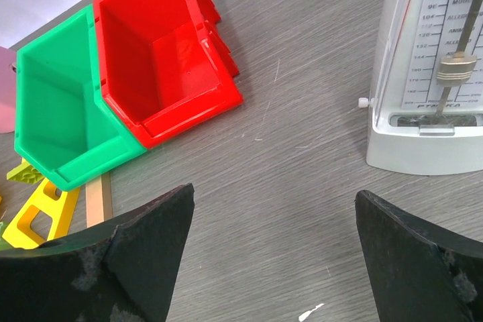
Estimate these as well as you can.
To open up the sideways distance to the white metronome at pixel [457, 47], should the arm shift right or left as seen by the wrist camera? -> Left.
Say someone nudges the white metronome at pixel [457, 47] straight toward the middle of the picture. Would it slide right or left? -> Left.
